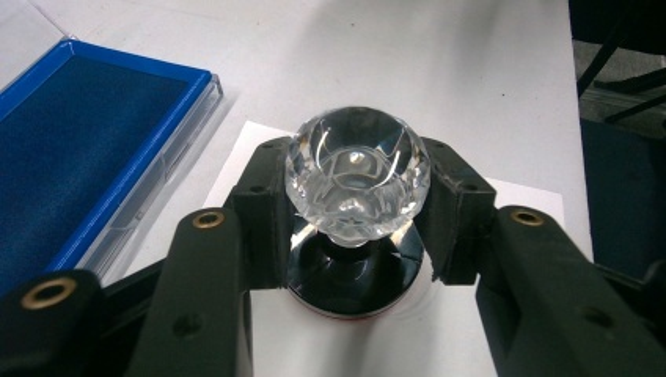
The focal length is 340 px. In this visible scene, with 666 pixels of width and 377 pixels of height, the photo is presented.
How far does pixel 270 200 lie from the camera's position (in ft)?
0.248

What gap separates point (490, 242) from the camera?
72 mm

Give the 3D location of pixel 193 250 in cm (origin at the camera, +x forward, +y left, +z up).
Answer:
(6.5, 2.7, -1.2)

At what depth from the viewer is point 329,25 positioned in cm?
20.9

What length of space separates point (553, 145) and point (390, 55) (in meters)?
0.097

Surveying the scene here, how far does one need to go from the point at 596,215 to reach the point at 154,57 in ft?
0.948

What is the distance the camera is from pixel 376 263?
0.101 metres

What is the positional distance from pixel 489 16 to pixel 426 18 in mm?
41

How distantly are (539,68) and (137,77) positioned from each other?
21.3 centimetres

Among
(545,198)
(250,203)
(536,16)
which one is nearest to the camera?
(250,203)

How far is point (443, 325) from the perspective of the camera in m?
0.120

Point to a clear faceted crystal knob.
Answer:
[357, 172]

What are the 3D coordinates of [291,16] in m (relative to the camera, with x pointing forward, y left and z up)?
(0.214, 0.027, 0.109)

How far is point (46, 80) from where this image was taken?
160 millimetres

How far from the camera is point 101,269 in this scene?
4.90 inches

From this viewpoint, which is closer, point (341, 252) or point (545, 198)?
point (341, 252)

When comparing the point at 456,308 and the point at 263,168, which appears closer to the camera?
the point at 263,168

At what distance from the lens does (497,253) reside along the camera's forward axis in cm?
6.8
